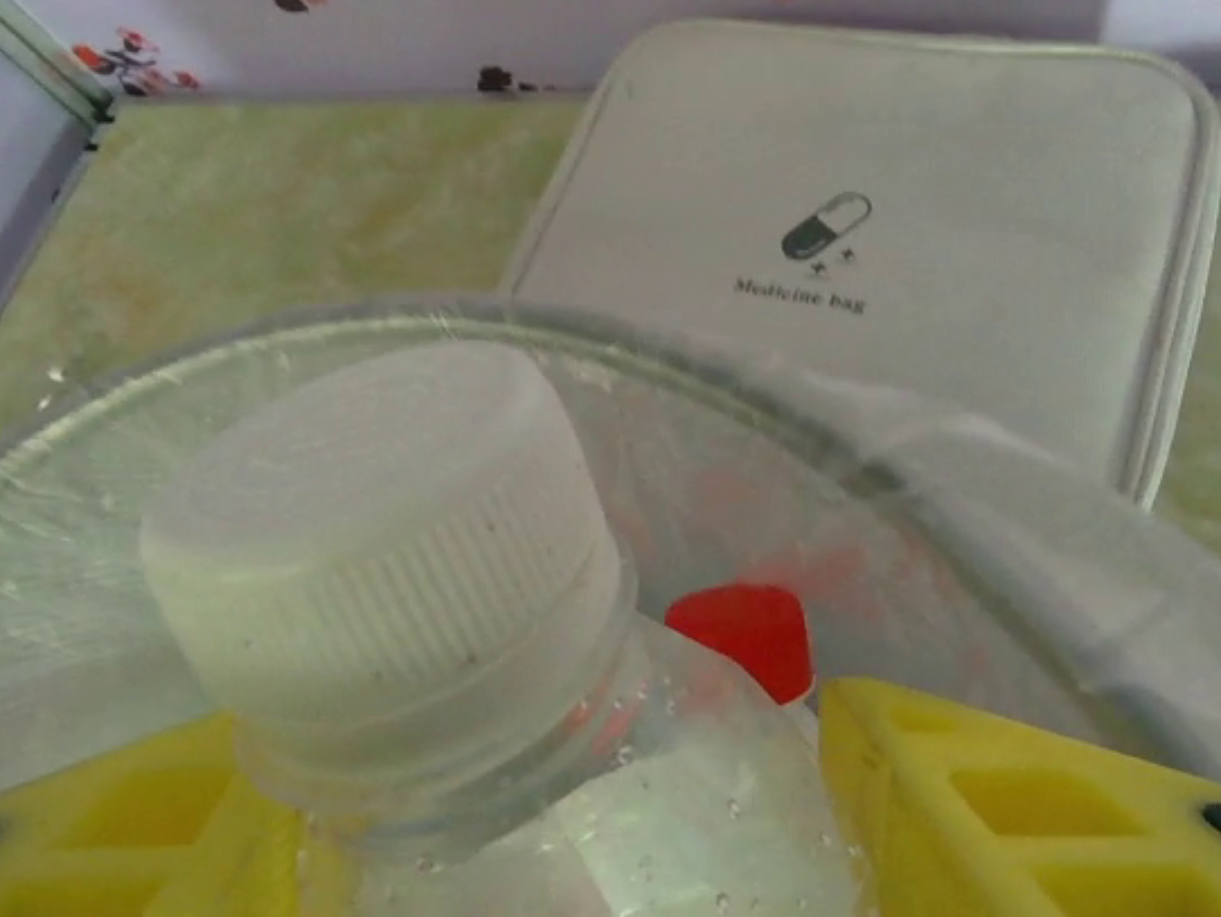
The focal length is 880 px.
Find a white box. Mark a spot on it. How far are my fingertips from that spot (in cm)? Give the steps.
Where the fingertips would meet: pixel (597, 721), depth ≈ 9.3 cm
White box: pixel (913, 219), depth ≈ 33.8 cm
Ahead = object depth - fingertip depth = 33.8 - 9.3 = 24.5 cm
Right of the fingertips ≈ 12.7 cm
Down from the fingertips ≈ -9.7 cm
Straight-line distance = √(ahead² + right² + down²) = √(24.5² + 12.7² + (-9.7)²) = 29.3 cm
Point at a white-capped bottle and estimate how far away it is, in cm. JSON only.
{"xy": [395, 580], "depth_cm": 6.1}
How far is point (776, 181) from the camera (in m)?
0.37
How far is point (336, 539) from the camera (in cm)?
6.0
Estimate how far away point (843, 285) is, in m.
0.33
